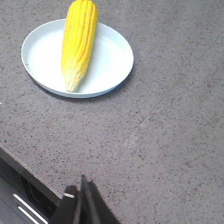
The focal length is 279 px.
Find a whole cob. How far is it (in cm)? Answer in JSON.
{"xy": [79, 43], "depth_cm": 43.0}
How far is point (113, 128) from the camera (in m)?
0.402
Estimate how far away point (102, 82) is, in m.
0.446
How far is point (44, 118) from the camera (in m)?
0.404
